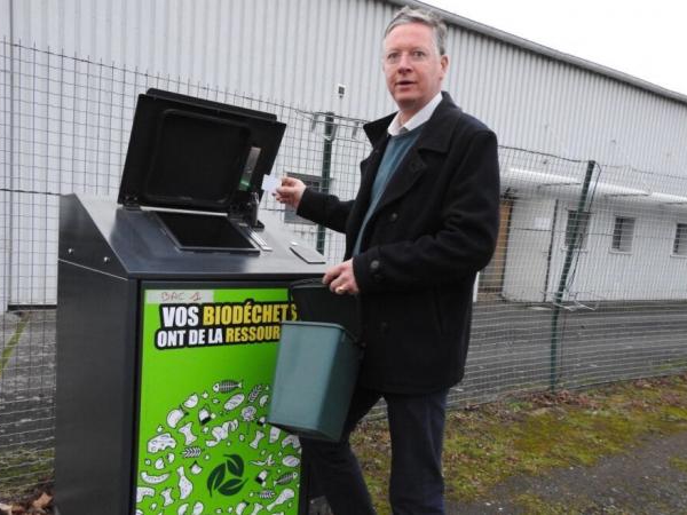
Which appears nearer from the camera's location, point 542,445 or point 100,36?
point 542,445

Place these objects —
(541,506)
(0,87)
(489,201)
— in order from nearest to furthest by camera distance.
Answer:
(489,201) < (541,506) < (0,87)

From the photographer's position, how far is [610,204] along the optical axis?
996 cm

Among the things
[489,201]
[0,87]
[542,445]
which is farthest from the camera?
[0,87]

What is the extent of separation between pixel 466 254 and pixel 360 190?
50 cm

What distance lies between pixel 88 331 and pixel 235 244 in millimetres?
613

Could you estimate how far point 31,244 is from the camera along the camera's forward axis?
527cm

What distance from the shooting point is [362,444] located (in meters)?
3.37

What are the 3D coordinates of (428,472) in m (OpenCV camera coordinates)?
(0.26, 0.64, 1.60)

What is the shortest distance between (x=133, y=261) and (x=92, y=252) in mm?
304

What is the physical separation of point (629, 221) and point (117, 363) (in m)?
9.01

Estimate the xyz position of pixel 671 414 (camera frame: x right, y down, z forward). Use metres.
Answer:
(2.76, 1.33, 4.56)

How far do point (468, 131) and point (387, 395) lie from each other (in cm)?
83

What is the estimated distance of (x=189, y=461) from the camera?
66.5 inches

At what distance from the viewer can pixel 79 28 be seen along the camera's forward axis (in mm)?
5729

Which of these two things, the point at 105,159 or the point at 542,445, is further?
the point at 105,159

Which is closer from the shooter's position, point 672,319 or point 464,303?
point 464,303

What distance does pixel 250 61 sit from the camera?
6875 millimetres

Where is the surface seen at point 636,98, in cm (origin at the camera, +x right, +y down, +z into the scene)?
(621, -337, 1147)

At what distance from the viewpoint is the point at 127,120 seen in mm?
5879

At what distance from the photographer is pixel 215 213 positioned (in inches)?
85.0

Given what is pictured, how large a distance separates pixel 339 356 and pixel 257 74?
20.2 ft

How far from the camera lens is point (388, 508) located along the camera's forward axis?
8.78ft
